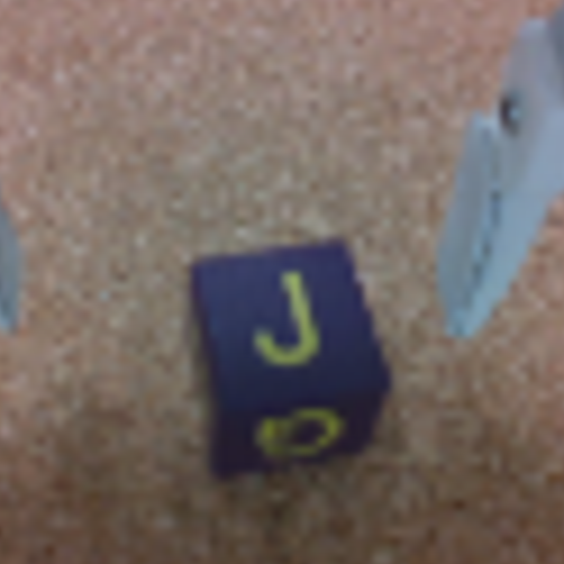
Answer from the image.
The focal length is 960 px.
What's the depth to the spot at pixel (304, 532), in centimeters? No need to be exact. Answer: 20 centimeters
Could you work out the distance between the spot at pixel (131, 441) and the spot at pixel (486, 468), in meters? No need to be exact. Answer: 0.08 meters
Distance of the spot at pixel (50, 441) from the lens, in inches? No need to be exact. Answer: 8 inches
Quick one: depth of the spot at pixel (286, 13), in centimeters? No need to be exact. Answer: 29 centimeters
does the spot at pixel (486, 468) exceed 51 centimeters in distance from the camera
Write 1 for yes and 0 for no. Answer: 0
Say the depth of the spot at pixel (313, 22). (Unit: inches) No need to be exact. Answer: 11 inches
